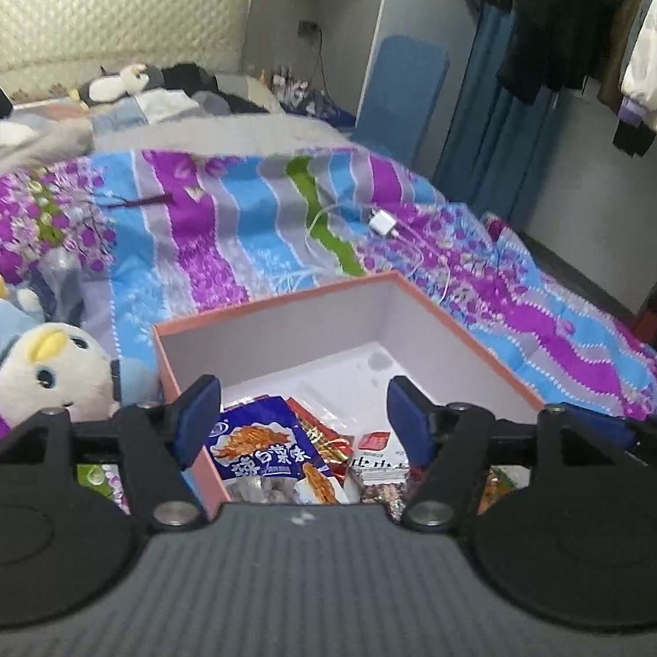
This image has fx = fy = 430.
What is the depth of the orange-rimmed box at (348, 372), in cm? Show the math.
Real span ≈ 18.1 cm
Opposite edges: (341, 281), (353, 434)
Apparent span = √((353 - 341)² + (434 - 281)²) = 153 px
Distance = focal length · real span / apparent span = 430 · 18.1 / 153 = 50.9 cm
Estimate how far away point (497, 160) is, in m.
2.148
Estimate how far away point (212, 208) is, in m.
0.701
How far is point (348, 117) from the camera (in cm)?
194.5
